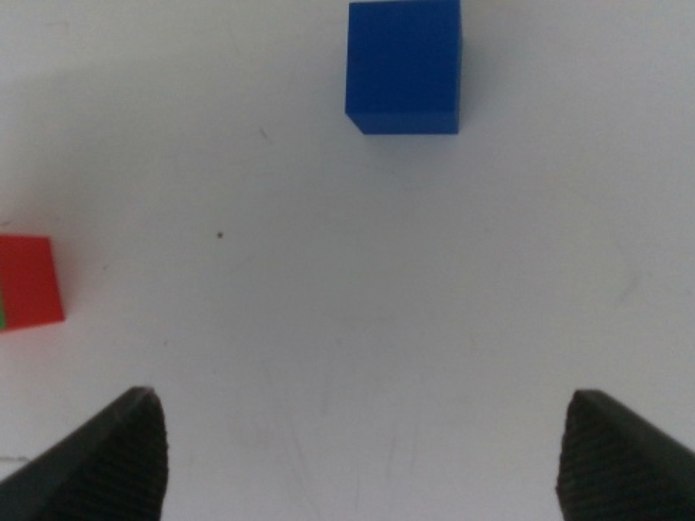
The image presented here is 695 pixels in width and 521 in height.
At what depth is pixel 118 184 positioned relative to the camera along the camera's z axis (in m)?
0.372

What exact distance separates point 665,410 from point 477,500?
0.100 metres

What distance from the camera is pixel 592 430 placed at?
0.107 metres

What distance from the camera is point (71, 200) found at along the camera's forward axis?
0.378m

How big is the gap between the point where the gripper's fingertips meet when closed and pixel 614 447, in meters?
0.042

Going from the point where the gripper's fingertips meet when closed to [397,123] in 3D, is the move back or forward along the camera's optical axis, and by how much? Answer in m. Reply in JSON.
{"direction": "forward", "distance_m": 0.192}

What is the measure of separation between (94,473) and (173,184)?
29.6 cm

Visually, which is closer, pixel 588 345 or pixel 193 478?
pixel 588 345

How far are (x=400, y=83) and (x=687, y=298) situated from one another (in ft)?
0.552

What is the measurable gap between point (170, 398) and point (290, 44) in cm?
20.7

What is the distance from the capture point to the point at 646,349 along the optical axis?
1.046 ft

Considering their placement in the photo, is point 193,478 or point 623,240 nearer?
point 623,240

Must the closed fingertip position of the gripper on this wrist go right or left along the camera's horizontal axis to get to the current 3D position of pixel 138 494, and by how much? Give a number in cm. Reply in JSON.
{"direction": "left", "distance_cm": 3.6}

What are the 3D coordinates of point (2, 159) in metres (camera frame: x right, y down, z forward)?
(-0.207, -0.060, 0.386)

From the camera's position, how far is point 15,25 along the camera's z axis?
0.386m

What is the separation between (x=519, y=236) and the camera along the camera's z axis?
13.00 inches

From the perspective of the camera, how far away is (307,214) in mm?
352

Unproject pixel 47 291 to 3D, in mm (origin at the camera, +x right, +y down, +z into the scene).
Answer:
(-169, 18, 362)

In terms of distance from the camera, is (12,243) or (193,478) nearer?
(12,243)

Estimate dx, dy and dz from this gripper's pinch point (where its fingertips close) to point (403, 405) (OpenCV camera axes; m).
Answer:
(0.027, 0.043, 0.221)

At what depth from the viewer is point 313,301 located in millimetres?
351

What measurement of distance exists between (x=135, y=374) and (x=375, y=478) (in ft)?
0.482

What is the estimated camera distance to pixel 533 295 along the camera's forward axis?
329mm

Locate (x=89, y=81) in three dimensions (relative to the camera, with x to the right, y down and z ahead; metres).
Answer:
(-0.150, -0.104, 0.377)

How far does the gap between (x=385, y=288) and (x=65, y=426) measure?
205 millimetres
